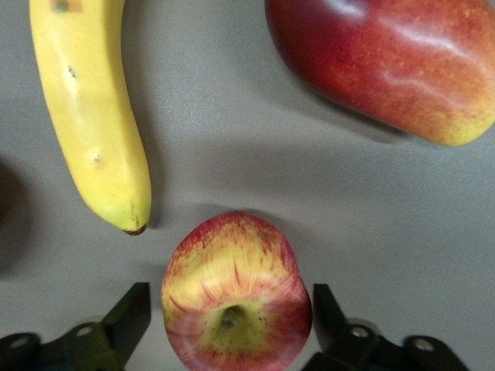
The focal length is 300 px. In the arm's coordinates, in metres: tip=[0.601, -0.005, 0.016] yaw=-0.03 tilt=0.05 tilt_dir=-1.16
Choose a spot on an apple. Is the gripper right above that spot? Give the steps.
Apple: at (236, 292)
Where the gripper would land: (231, 302)
Error right in the image: about 0.005 m
Error up in the image: about 0.027 m
Image right, in the arm's axes = (cos(yaw), sin(yaw)) = (cos(-0.03), sin(-0.03)) = (1.000, -0.030)
Image up, in the arm's axes = (-sin(yaw), cos(yaw)) = (0.030, 1.000)
Move = error right * image right + error up * image up = 0.005 * (1.000, -0.030) + 0.027 * (0.030, 1.000) = (0.006, 0.027) m
New position = tip + move = (0.601, -0.005) + (0.006, 0.027) = (0.607, 0.022) m
Distance to move = sqrt(0.006^2 + 0.027^2) = 0.028 m
Lined up (within 0.02 m)? 0.028 >= 0.02, so no
